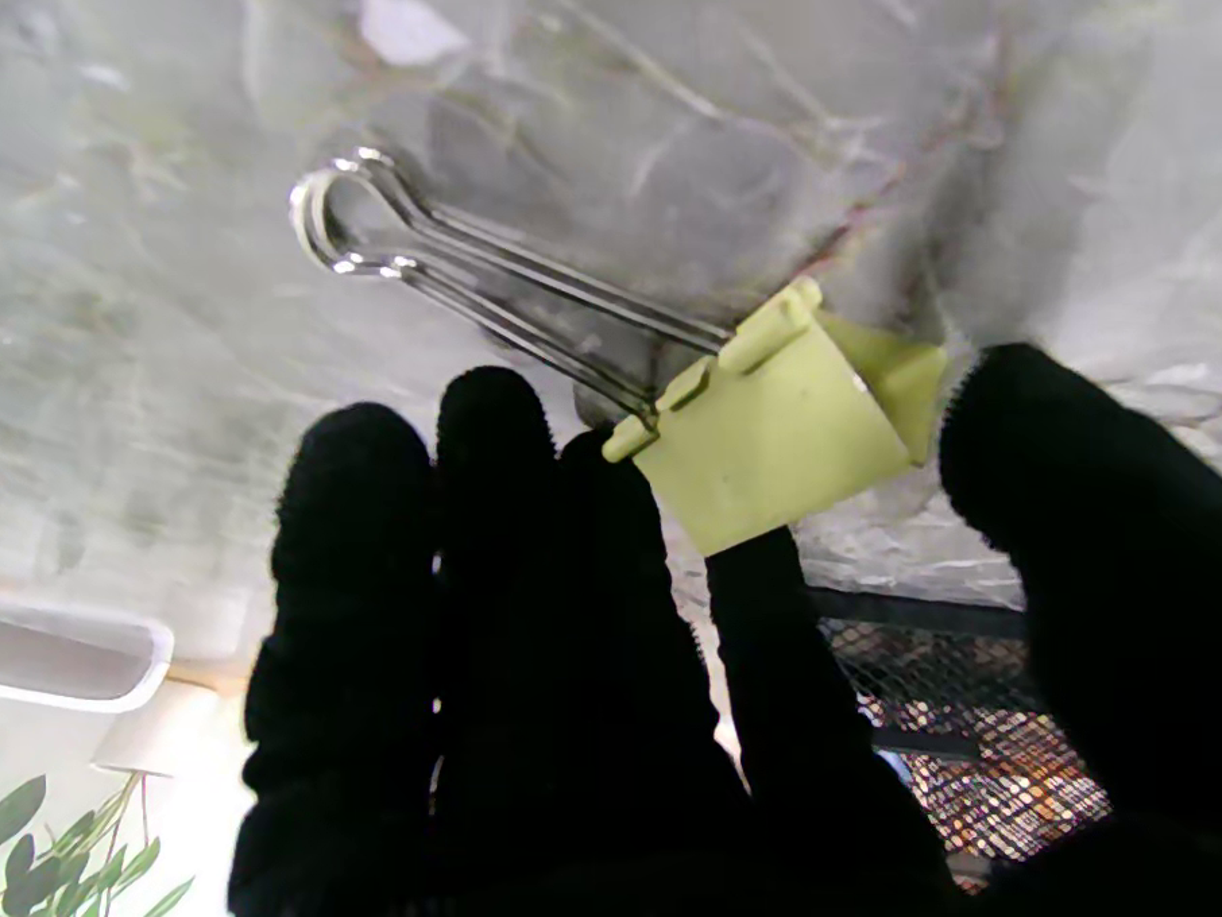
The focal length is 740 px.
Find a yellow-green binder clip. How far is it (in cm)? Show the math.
Pixel: (780, 433)
Edge pixels: (725, 344), (850, 496)
Size in pixels = √((850 − 725)² + (496 − 344)²) = 197 px
Physical size ≈ 2.6 cm
Depth = focal length × physical size ÷ size in pixels = 740 × 2.6 ÷ 197 = 9.8 cm
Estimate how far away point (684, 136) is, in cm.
7.6
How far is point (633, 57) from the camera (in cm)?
6.8
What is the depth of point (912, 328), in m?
0.09
